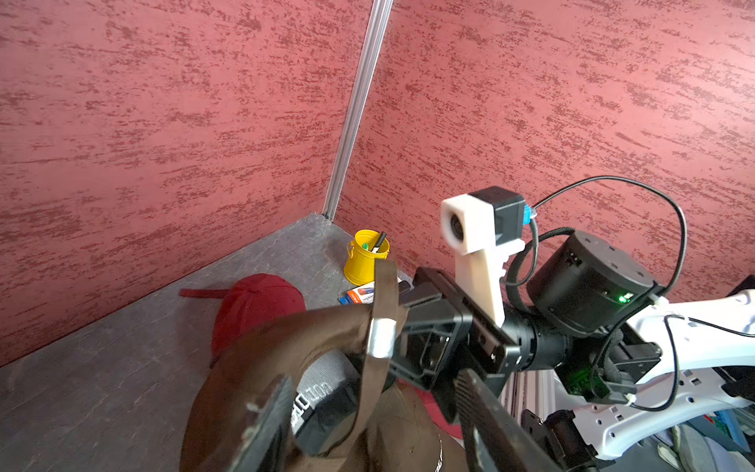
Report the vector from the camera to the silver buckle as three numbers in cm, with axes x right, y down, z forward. [0.5, 5.9, 16.3]
